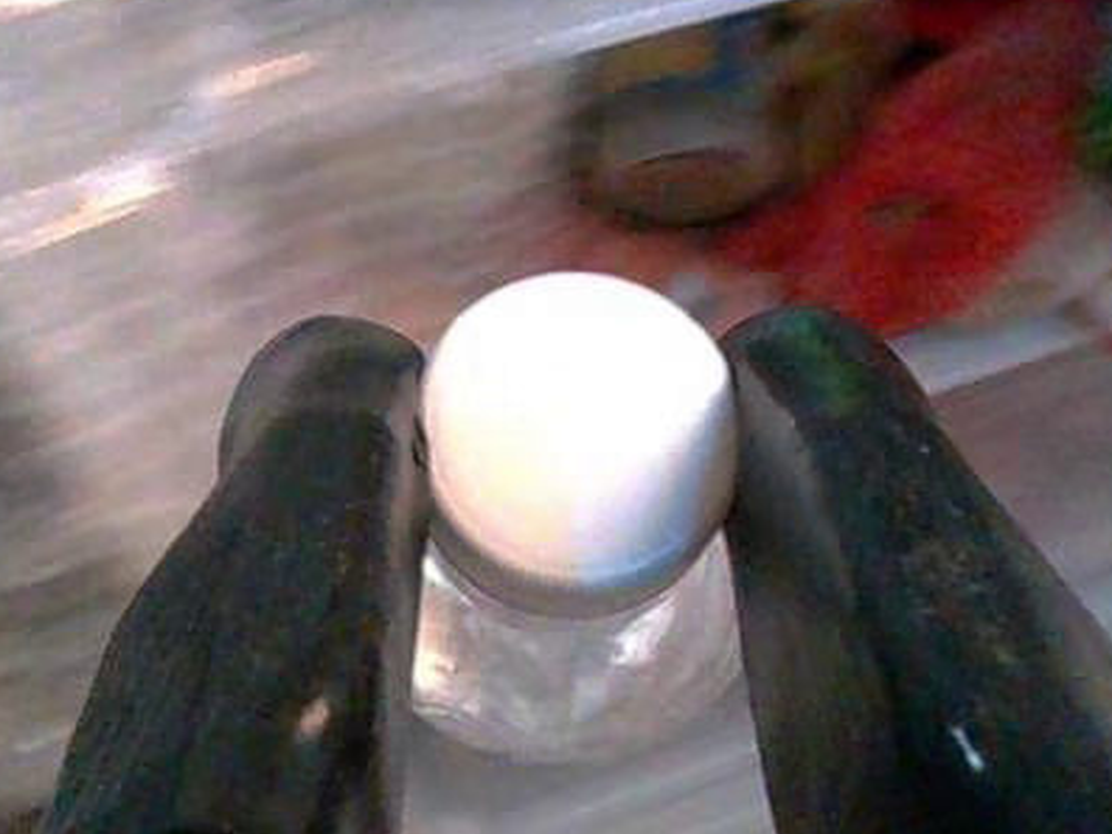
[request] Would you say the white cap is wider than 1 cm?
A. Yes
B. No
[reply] A
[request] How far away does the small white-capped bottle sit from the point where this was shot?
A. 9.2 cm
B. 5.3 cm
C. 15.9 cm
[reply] A
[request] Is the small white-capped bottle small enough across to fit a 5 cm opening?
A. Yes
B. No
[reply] A
